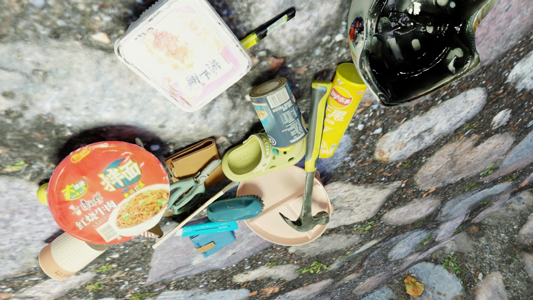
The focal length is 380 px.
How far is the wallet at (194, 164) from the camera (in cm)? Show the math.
Edge pixels: (170, 178), (220, 157)
Real size across the line of sight ≈ 11.1 cm
Size in the image = √((220 - 170)² + (178 - 157)²) = 54 px
Distance from the camera = focal length · real size / size in the image = 380 · 11.1 / 54 = 78.1 cm
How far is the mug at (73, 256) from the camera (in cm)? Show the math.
Edge pixels: (54, 279), (100, 244)
Real size across the line of sight ≈ 12.0 cm
Size in the image = √((100 - 54)² + (279 - 244)²) = 58 px
Distance from the camera = focal length · real size / size in the image = 380 · 12.0 / 58 = 78.6 cm
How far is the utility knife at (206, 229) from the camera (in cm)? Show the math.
Edge pixels: (176, 232), (237, 224)
Real size across the line of sight ≈ 15.5 cm
Size in the image = √((237 - 176)² + (232 - 224)²) = 62 px
Distance from the camera = focal length · real size / size in the image = 380 · 15.5 / 62 = 95.0 cm
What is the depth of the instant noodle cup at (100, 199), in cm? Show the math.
Edge pixels: (46, 192), (169, 192)
Real size across the line of sight ≈ 21.5 cm
Size in the image = 169 - 46 = 123 px
Distance from the camera = focal length · real size / size in the image = 380 · 21.5 / 123 = 66.4 cm
